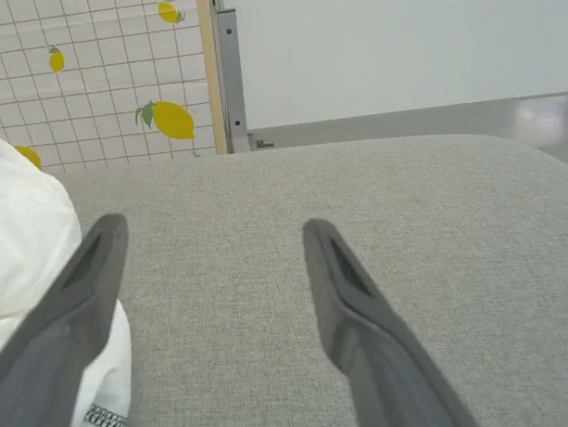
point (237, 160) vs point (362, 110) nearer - point (237, 160)
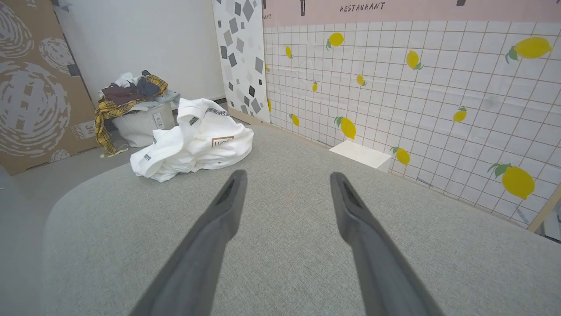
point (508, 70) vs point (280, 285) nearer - point (280, 285)
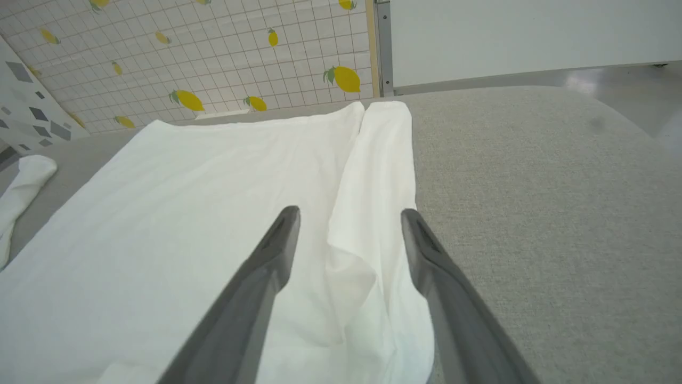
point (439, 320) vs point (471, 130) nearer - point (439, 320)
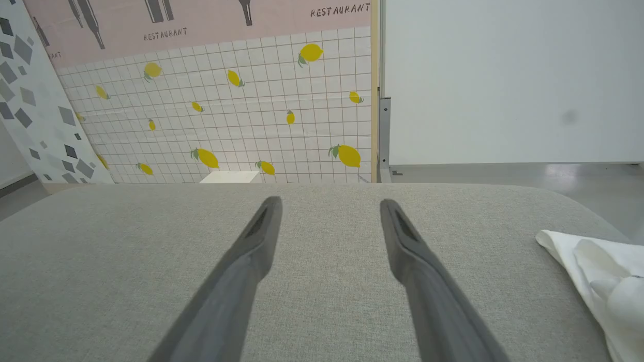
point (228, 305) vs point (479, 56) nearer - point (228, 305)
